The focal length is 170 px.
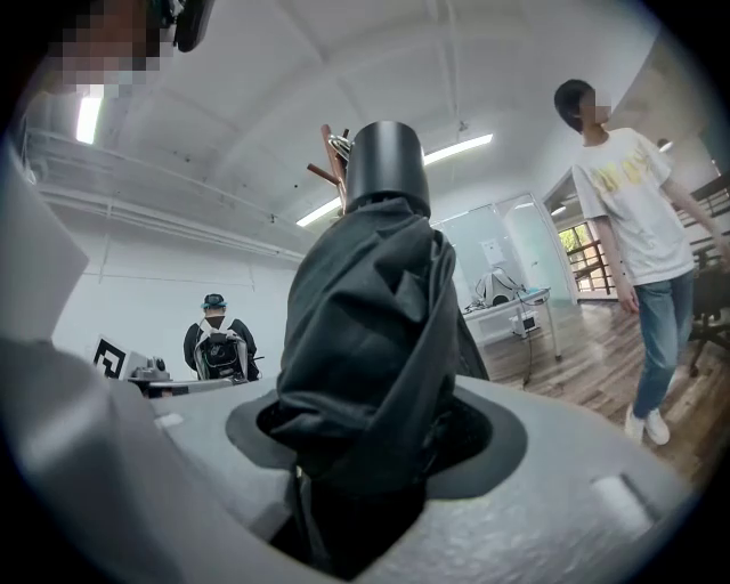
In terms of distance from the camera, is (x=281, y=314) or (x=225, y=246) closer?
(x=225, y=246)

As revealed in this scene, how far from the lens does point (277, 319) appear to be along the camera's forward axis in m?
3.292

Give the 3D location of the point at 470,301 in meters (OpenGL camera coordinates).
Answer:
(1.856, -0.224, -2.841)

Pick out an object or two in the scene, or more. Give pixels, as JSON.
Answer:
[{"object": "umbrella", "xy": [365, 332]}]

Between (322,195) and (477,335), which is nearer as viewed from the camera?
(477,335)

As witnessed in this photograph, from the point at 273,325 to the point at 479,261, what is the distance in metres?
4.128

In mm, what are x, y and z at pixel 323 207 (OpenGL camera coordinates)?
(-722, 1346, -2615)

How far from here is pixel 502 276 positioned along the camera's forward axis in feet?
5.221

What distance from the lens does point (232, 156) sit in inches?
73.92

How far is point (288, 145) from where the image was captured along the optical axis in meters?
2.108

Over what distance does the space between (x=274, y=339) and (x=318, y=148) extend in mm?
3565

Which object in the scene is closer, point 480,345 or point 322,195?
point 480,345

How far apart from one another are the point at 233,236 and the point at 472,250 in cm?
414.6

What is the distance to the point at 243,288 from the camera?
2.828m

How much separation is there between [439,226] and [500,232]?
3.810ft

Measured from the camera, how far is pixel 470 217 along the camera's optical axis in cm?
287.6

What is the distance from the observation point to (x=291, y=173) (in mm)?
2653

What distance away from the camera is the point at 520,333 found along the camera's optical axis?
2217mm
